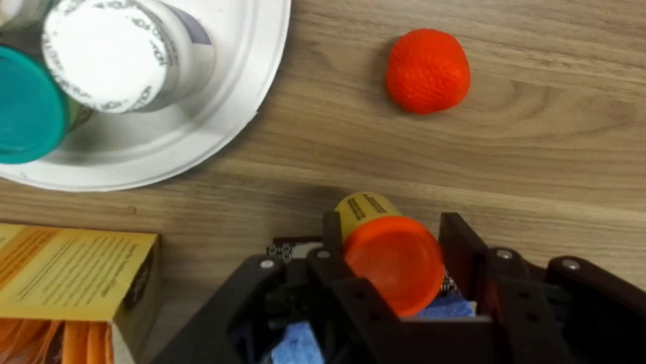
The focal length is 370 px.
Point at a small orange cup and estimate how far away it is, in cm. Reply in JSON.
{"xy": [396, 263], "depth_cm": 16.5}
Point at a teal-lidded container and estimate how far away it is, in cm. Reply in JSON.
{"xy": [28, 108], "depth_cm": 15.8}
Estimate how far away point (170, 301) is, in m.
0.27
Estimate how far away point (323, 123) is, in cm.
23.2
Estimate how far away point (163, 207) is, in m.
0.24
